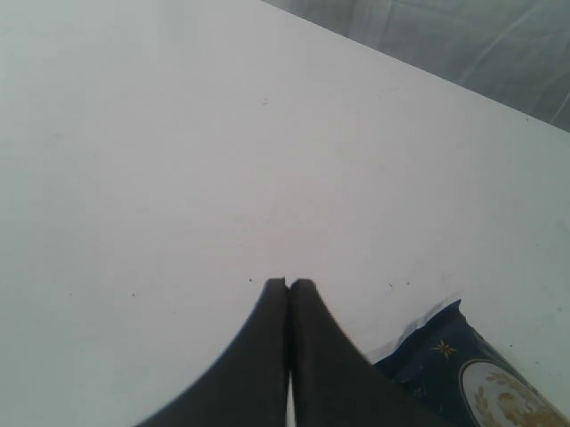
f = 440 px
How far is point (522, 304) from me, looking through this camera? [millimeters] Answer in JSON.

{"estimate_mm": 352}

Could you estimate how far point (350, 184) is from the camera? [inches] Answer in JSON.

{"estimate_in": 16.6}

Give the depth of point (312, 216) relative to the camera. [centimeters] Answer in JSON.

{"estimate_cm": 37.3}

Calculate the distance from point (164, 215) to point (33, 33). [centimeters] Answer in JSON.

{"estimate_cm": 31.8}

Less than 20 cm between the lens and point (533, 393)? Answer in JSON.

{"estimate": false}

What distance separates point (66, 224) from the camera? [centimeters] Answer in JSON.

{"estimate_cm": 30.5}

